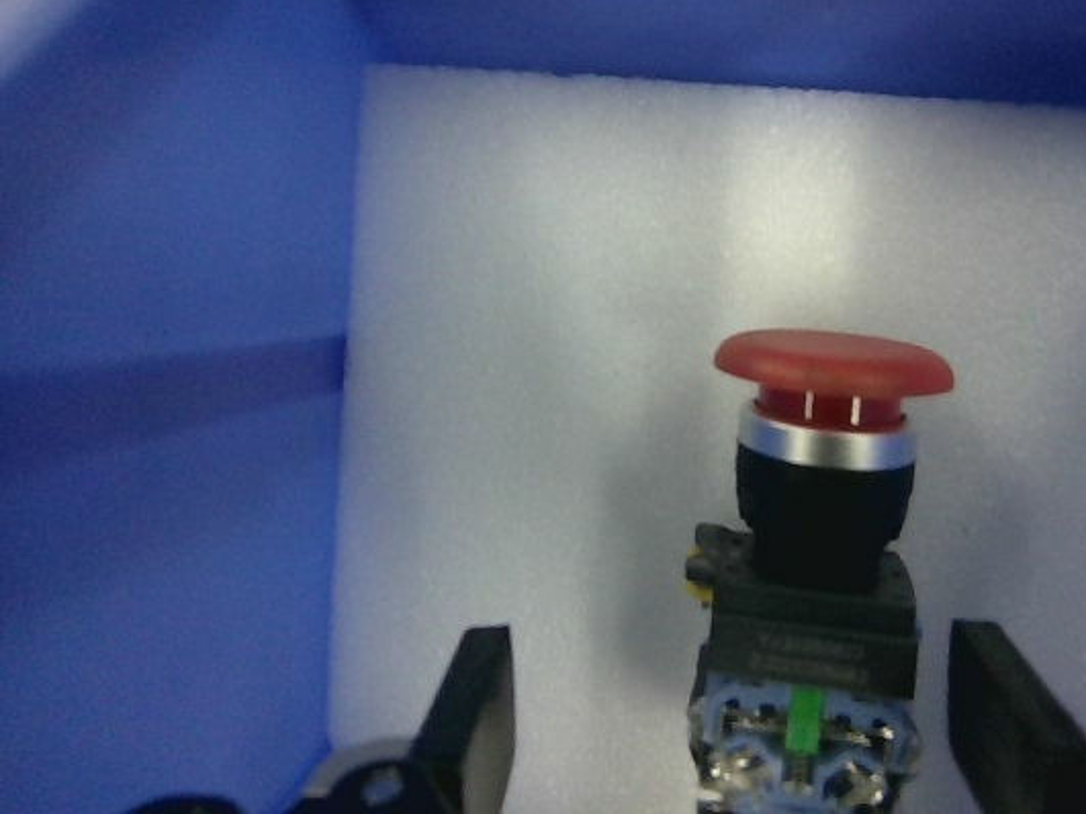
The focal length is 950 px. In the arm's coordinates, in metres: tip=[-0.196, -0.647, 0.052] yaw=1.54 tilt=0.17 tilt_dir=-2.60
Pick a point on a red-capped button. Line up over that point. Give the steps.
Red-capped button: at (821, 379)
Spot straight below the gripper: (728, 665)
Gap right in the picture ≈ 0.016 m
Gap up in the picture ≈ 0.049 m
Picture right, in the arm's axes = (cos(yaw), sin(yaw)) = (cos(1.54), sin(1.54)) = (0.031, 1.000)
Picture up, in the arm's axes = (-sin(yaw), cos(yaw)) = (-1.000, 0.031)
Move = gap right · picture right + gap up · picture up = 0.016 · (0.031, 1.000) + 0.049 · (-1.000, 0.031) = (-0.049, 0.018) m
New position = tip + move = (-0.196, -0.647) + (-0.049, 0.018) = (-0.245, -0.629) m
Distance to move = √((-0.049)² + 0.018²) = 0.052 m
Lined up to begin with (within 0.02 m)? 0.052 ≥ 0.02, so no
